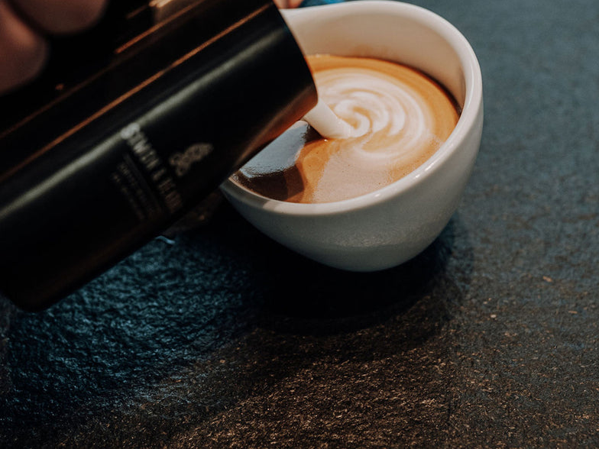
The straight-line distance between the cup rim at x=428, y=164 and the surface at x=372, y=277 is 0.060m.
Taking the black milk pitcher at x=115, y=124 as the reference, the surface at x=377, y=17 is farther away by 0.106m.
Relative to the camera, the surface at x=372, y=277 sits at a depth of 0.382m.
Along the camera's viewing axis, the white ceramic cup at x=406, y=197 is 0.340m out.
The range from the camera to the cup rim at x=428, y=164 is 0.341m.
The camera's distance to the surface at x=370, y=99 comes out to 0.416m.
